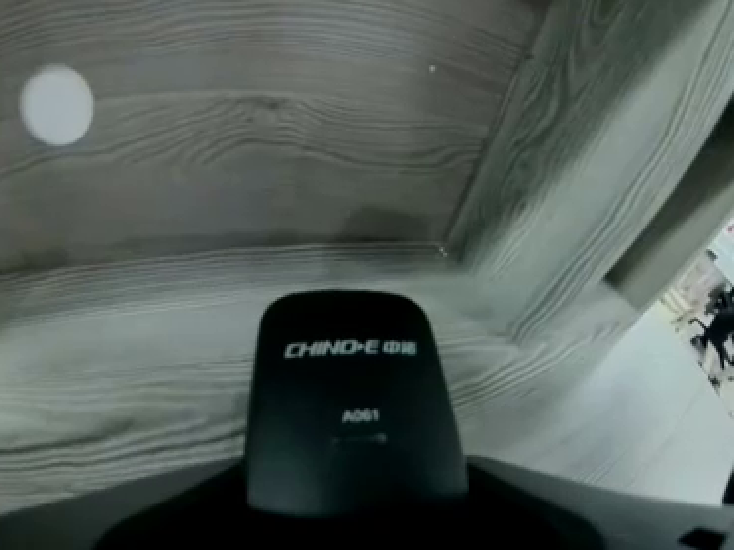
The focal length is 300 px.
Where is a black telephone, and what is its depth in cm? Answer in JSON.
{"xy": [353, 400], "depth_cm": 8.6}
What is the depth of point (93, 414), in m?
0.120
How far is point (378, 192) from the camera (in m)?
0.222
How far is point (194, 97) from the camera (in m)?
0.137
